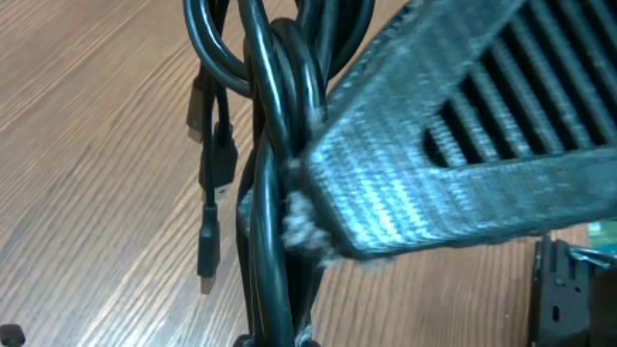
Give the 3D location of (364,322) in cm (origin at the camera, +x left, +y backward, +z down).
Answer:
(-5.2, -41.8, 13.7)

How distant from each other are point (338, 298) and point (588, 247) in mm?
269

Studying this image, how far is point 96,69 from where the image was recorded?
0.560 m

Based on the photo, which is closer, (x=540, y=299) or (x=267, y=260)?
(x=267, y=260)

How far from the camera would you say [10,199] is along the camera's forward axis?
43.4 centimetres

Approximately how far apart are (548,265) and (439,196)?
473 millimetres

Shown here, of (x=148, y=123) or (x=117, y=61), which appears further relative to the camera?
(x=117, y=61)

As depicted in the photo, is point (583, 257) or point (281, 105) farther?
point (583, 257)

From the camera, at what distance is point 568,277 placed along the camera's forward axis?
18.00 inches

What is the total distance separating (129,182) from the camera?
46.9cm

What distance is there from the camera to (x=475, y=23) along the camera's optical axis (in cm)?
6.0

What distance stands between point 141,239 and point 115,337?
9.6 cm

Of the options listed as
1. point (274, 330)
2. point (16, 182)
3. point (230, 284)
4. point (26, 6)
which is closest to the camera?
point (274, 330)

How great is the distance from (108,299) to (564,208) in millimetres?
406

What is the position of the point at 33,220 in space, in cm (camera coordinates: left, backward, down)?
(26.4, -42.5, 4.5)

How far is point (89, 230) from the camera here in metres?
0.428

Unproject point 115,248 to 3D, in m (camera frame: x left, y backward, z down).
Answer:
(0.183, -0.421, 0.071)

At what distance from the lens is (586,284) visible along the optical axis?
1.490 feet

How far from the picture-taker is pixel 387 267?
45.6 cm

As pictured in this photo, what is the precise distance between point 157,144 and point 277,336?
1.487 feet

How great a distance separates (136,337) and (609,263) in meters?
0.466

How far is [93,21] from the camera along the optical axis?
2.014 ft

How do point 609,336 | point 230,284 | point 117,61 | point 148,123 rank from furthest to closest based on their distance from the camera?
point 117,61 → point 148,123 → point 230,284 → point 609,336
